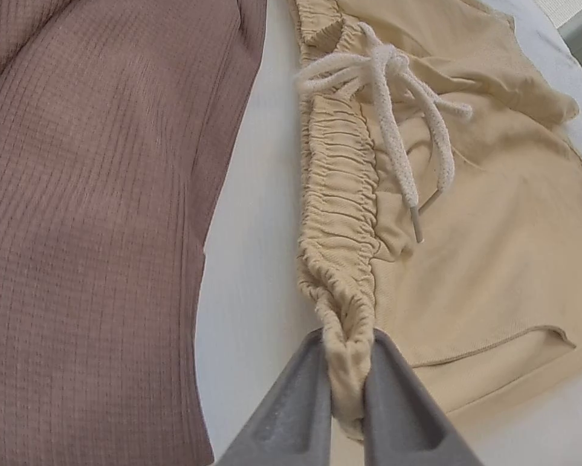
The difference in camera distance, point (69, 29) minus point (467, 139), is -102 millimeters.
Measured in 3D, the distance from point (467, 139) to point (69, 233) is 226 millimeters.
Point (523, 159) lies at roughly 226 millimeters from the camera.
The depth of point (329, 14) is 151 millimeters.
